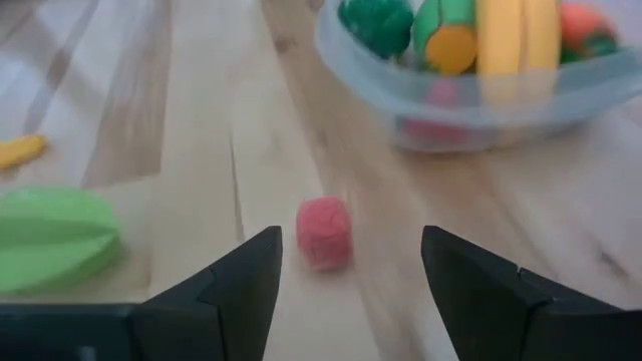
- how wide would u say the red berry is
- Roughly 2.1 cm.
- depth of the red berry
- That's 12.6 cm.
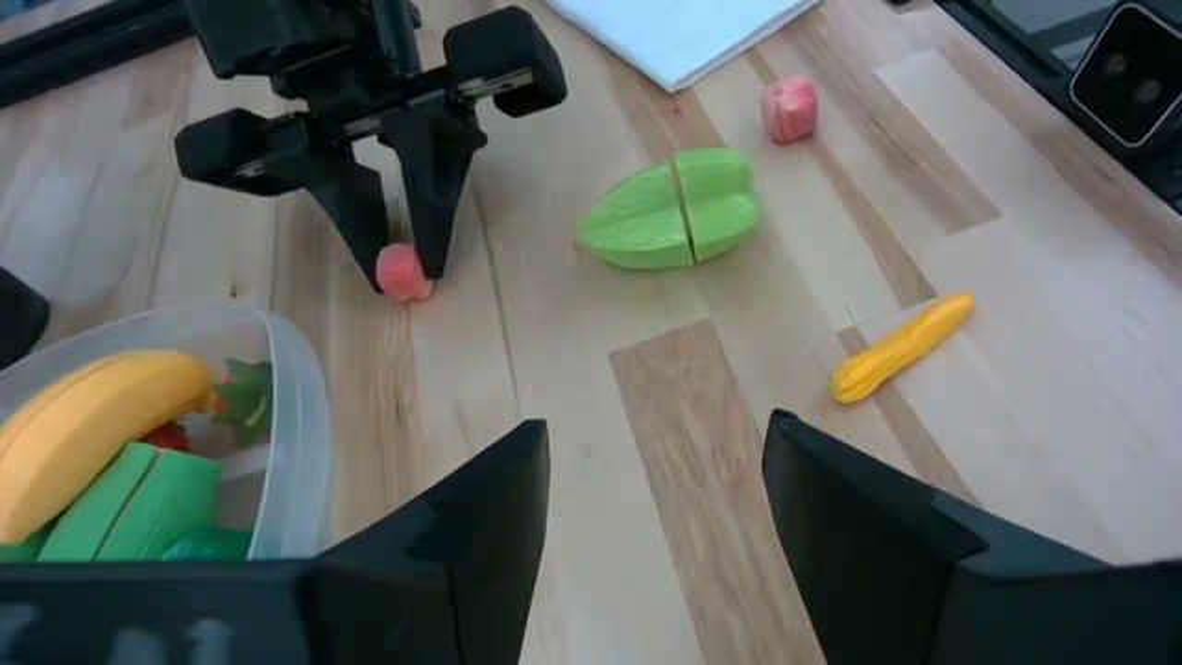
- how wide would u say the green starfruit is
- Roughly 4.4 cm.
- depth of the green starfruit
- That's 24.5 cm.
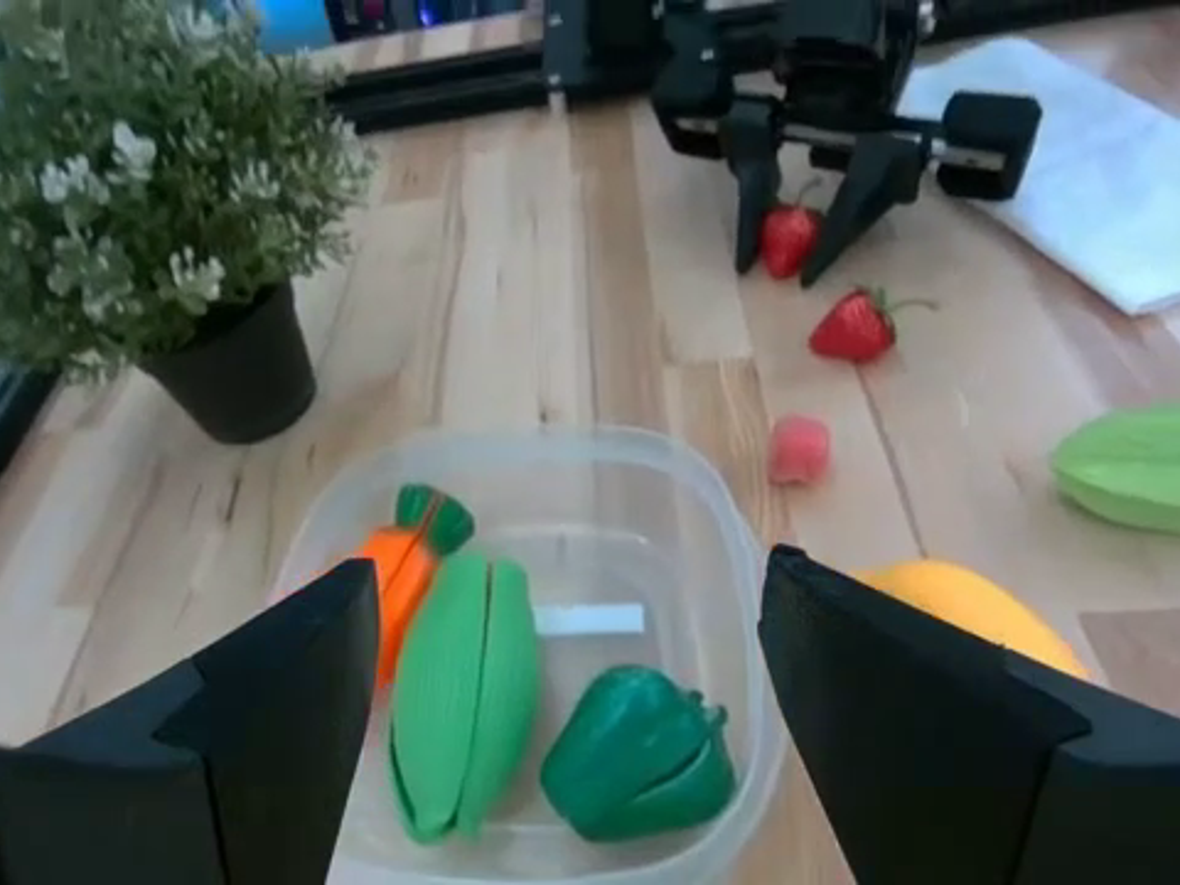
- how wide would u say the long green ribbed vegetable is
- Roughly 4.7 cm.
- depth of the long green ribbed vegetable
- That's 24.7 cm.
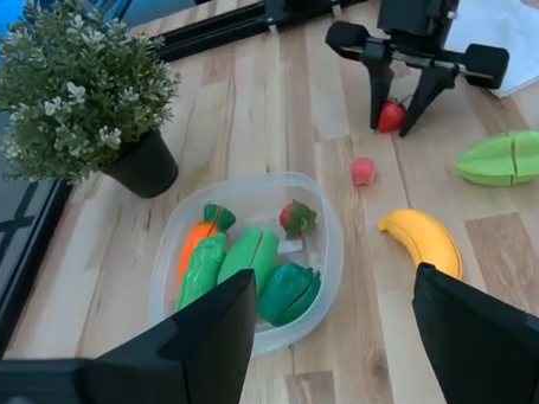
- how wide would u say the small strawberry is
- Roughly 3.1 cm.
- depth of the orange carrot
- That's 36.4 cm.
